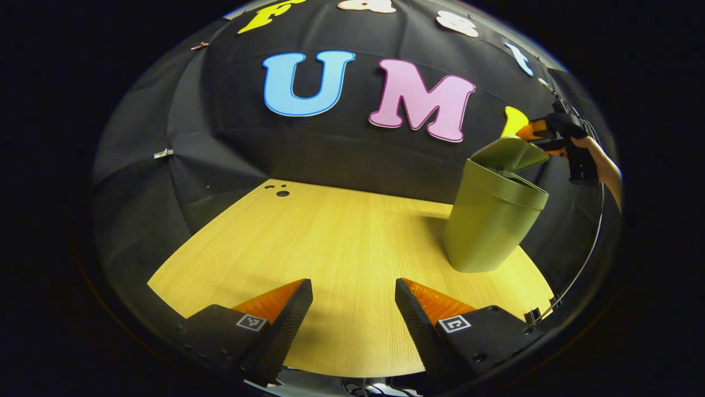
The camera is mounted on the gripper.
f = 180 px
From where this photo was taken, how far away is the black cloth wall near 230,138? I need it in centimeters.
58.9 centimeters.
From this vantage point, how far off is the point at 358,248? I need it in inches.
17.9 inches.
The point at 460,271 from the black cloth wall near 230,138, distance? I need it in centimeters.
99.1 centimeters.
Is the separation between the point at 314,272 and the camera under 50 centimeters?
Yes.
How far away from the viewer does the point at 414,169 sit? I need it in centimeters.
65.6 centimeters.
